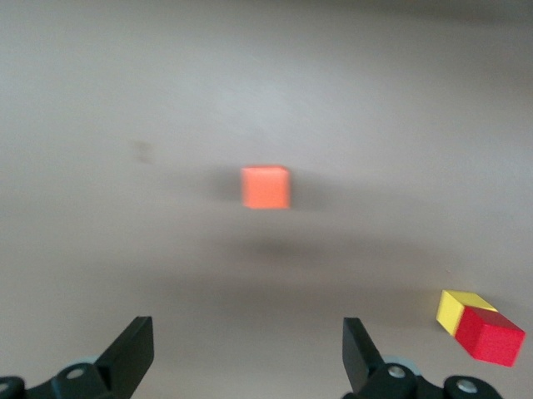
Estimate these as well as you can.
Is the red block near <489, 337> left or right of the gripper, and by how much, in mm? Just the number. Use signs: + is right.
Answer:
275
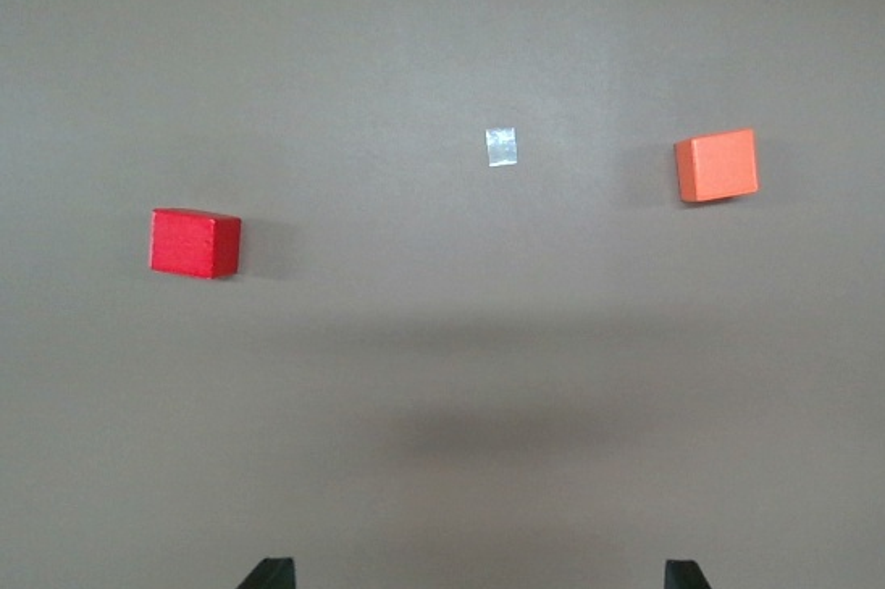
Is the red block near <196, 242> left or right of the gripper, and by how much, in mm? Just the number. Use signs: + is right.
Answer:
-250
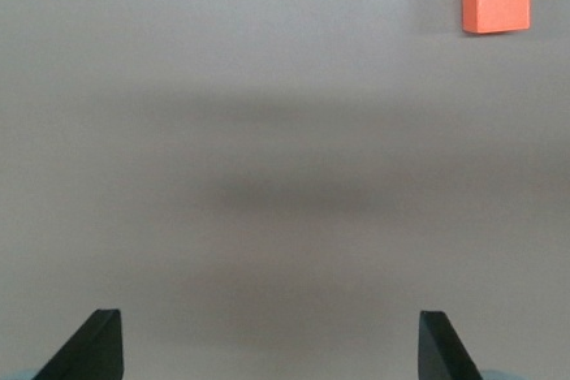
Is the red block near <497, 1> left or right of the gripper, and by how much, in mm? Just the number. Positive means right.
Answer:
191
